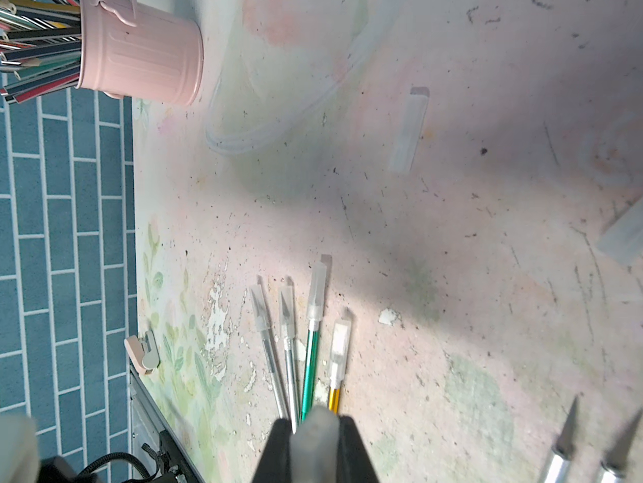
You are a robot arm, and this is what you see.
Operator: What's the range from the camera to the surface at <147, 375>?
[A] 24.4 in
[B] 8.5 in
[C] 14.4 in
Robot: A
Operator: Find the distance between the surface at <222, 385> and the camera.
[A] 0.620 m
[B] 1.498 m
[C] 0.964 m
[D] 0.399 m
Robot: D
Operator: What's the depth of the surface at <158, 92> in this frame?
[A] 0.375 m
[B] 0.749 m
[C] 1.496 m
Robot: A
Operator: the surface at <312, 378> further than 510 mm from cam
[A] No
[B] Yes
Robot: A
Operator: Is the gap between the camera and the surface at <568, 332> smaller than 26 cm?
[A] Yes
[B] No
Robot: A
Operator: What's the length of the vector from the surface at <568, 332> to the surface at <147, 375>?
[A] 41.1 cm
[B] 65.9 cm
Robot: B
